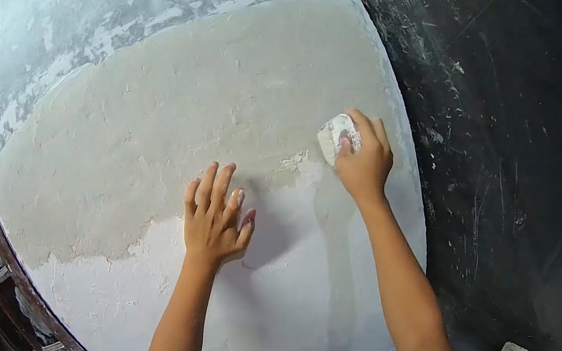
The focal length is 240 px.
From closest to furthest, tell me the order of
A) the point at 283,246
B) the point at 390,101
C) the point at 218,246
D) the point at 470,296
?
the point at 218,246 → the point at 283,246 → the point at 390,101 → the point at 470,296

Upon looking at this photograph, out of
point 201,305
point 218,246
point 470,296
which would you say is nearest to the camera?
point 201,305

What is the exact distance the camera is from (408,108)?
1.934 ft

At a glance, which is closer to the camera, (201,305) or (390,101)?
(201,305)

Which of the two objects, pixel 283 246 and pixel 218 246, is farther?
pixel 283 246

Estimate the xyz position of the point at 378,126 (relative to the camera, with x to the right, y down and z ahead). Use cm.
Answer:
(14.1, -7.3, 32.4)

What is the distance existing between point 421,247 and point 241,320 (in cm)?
51.8

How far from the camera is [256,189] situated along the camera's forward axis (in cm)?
39.1

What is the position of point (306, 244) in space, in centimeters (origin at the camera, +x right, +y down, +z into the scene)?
(4.9, 12.8, 43.3)

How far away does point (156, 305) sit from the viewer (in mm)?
334

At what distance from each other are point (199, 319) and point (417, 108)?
2.252 ft

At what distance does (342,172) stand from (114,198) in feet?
1.12

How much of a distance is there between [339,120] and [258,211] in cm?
19.7

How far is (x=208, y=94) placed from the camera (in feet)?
1.14

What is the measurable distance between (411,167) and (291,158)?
1.058 ft

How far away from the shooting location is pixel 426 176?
689mm

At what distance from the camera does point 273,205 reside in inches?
15.91

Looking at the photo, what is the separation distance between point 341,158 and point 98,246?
1.333 feet

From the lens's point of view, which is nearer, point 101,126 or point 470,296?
point 101,126

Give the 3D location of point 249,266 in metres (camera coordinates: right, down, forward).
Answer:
(-0.054, 0.160, 0.398)

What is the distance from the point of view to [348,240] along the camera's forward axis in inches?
18.71

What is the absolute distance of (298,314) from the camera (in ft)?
1.47

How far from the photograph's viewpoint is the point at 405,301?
0.25 meters
